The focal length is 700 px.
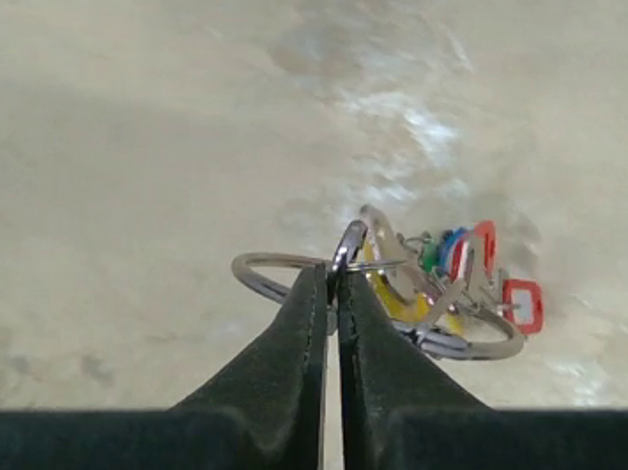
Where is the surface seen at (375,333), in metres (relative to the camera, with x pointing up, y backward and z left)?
(-0.015, -0.106, -0.010)

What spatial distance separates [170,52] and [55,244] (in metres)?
0.134

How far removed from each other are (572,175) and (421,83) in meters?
0.078

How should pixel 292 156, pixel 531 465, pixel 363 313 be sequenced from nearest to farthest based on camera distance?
pixel 531 465, pixel 363 313, pixel 292 156

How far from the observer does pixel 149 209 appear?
1.241 feet

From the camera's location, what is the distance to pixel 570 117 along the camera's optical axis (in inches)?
11.37

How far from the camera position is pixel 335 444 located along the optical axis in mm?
73

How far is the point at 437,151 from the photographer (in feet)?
1.027

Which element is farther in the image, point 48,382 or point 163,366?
point 48,382

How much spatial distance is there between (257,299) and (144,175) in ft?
0.299

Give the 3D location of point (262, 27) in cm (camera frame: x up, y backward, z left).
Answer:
(10.1, -33.7, 2.5)

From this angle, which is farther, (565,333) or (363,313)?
(565,333)

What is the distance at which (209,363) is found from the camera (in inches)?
14.85

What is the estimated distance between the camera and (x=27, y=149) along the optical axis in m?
0.405

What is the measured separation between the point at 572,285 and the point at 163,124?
8.60 inches

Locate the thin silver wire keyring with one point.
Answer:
(269,258)

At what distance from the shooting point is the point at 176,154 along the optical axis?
0.367 metres

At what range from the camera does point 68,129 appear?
39.1 cm
